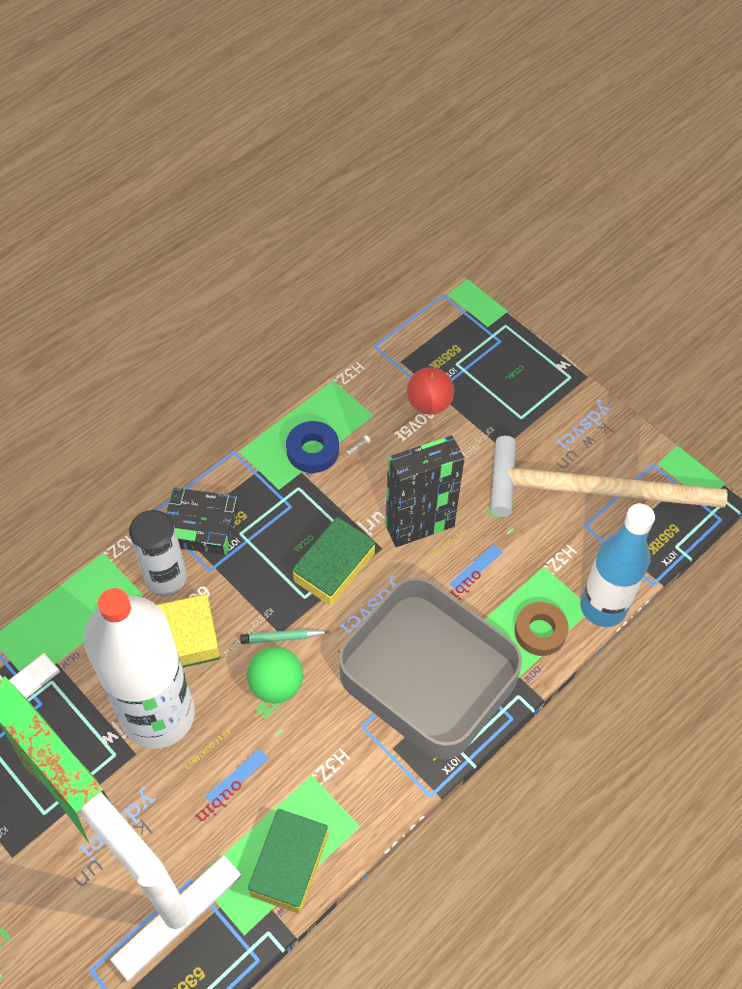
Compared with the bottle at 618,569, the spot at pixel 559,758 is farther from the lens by 0.86 meters.
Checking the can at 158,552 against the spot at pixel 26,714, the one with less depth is the spot at pixel 26,714.
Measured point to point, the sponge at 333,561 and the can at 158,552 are 0.22 meters apart.
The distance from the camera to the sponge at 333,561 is 1.52 meters.
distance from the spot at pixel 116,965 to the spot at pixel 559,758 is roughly 1.14 meters
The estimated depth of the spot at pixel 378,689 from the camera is 1.47 meters.
